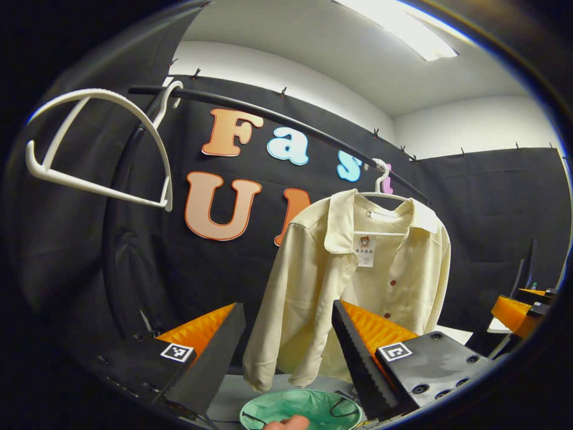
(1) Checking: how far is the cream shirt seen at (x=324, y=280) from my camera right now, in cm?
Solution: About 36.3 cm.
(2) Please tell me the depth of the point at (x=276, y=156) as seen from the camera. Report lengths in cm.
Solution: Maybe 90.6 cm.
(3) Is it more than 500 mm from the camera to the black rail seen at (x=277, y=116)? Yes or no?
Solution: no
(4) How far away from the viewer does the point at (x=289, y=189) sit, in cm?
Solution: The point at (x=289, y=189) sits about 90.4 cm away.
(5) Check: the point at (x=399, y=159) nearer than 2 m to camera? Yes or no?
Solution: yes
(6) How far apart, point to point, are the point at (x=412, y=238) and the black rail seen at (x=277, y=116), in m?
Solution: It comes to 0.390 m.
